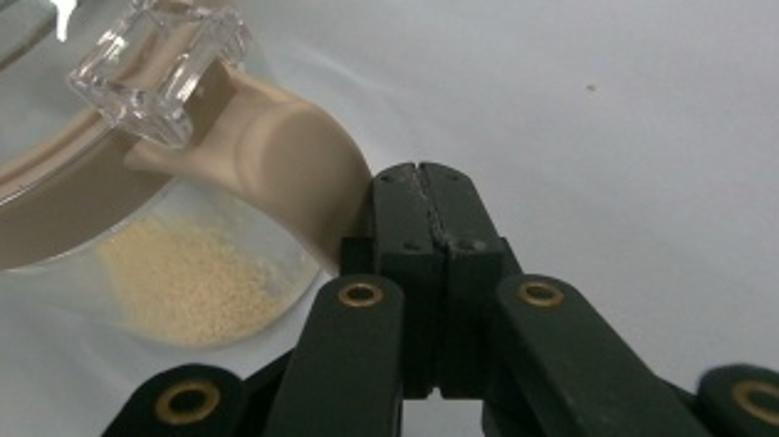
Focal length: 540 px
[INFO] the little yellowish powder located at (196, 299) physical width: 0.040 meters.
